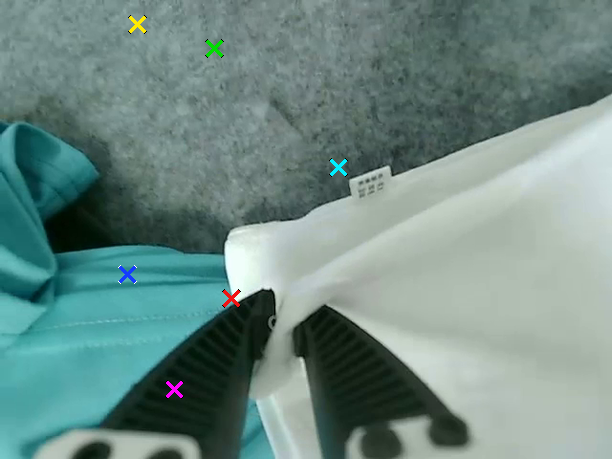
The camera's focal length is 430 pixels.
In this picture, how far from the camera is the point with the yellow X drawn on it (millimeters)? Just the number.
187
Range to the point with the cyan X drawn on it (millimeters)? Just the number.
166
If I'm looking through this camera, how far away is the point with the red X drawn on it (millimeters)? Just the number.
149
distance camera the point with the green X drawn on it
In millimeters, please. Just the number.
178
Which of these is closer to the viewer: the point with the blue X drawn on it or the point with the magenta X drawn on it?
point with the magenta X drawn on it
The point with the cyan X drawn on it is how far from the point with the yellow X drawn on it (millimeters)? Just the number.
109
